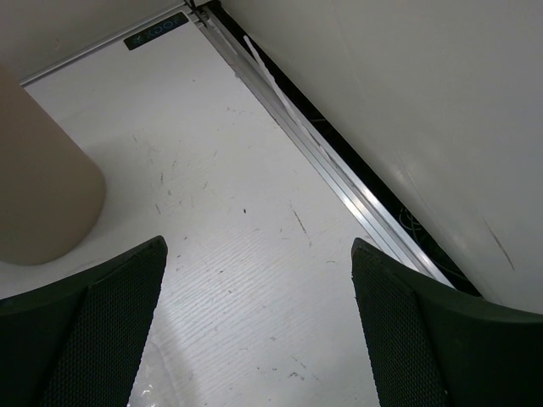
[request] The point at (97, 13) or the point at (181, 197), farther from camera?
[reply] the point at (97, 13)
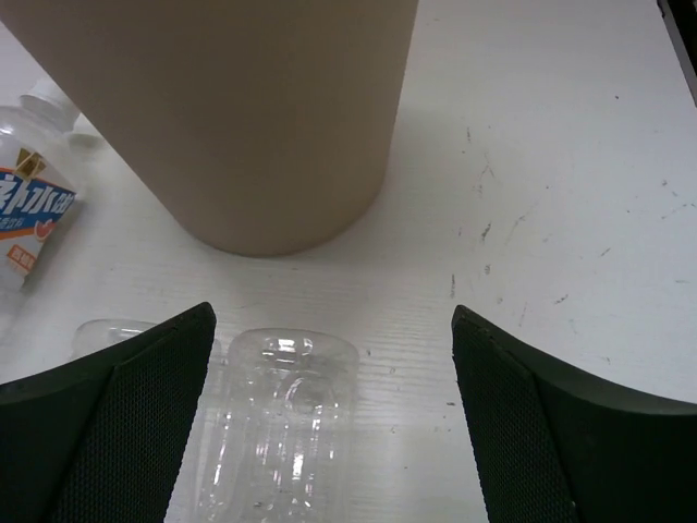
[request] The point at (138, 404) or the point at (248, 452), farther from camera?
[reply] the point at (248, 452)
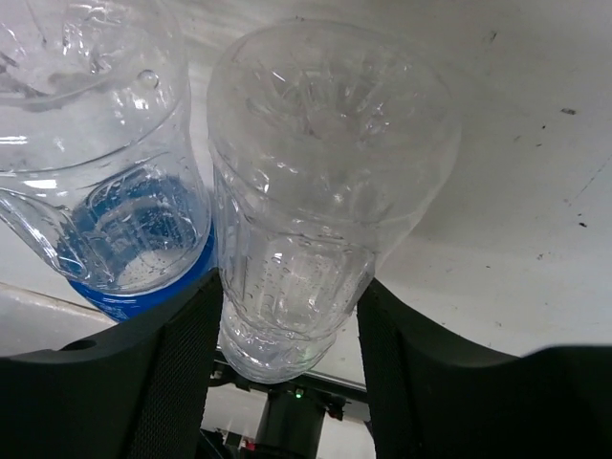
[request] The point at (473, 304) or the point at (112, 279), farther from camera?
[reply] the point at (473, 304)
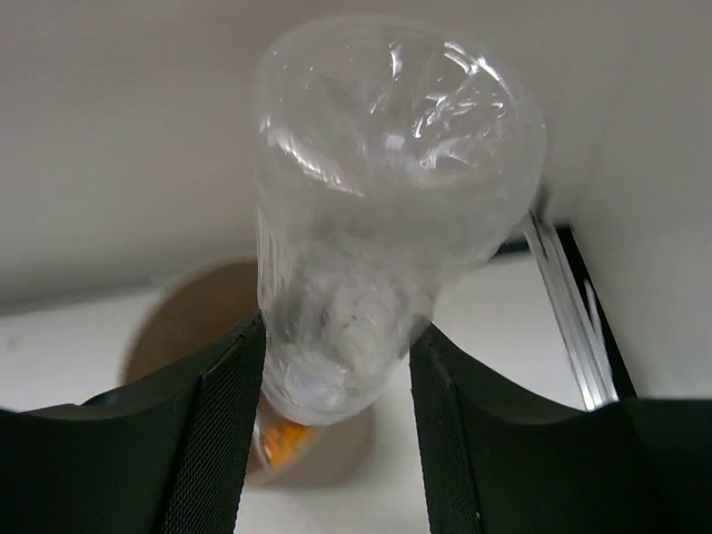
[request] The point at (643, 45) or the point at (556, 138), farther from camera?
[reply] the point at (556, 138)
